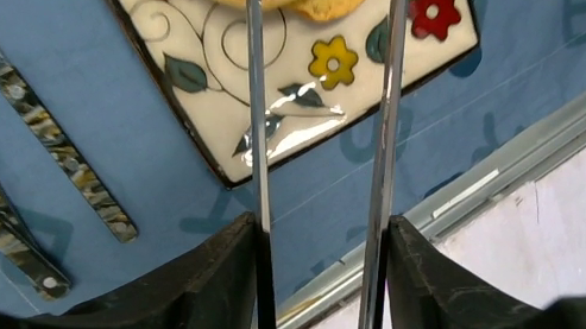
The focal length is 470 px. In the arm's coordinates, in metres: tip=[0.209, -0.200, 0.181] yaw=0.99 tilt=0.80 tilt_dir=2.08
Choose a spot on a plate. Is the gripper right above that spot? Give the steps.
Plate: at (190, 42)
Spot straight below the gripper: (225, 155)
Error right in the picture: about -0.016 m
Error up in the picture: about 0.067 m
Picture right, in the arm's axes = (cos(yaw), sin(yaw)) = (cos(0.99), sin(0.99)) = (0.549, 0.836)
Picture up, in the arm's axes = (-sin(yaw), cos(yaw)) = (-0.836, 0.549)
Move = error right * picture right + error up * picture up = -0.016 * (0.549, 0.836) + 0.067 * (-0.836, 0.549) = (-0.065, 0.023) m
New position = tip + move = (0.209, -0.200) + (-0.065, 0.023) = (0.144, -0.177) m
Distance to move = sqrt((-0.065)^2 + 0.023^2) = 0.069 m
Lined up (within 0.02 m)? 0.069 >= 0.02, so no
